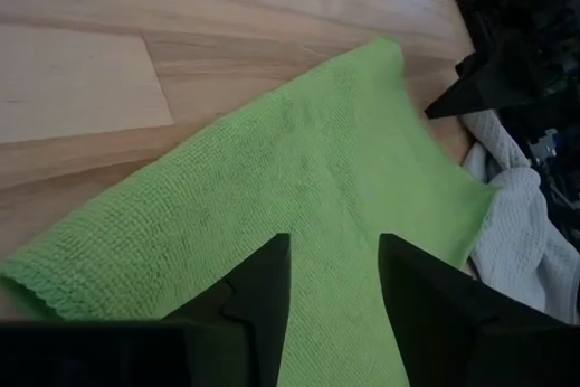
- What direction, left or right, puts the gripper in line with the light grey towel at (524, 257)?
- For the light grey towel at (524, 257), it's right.
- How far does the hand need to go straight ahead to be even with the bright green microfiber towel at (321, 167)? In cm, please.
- Estimated 11.3 centimeters.
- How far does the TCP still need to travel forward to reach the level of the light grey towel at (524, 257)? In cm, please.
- Approx. 26.3 centimeters.
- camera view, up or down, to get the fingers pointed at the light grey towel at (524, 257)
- Down from the camera's view.
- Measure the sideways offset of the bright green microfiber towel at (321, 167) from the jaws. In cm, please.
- Probably 0.1 centimeters left.
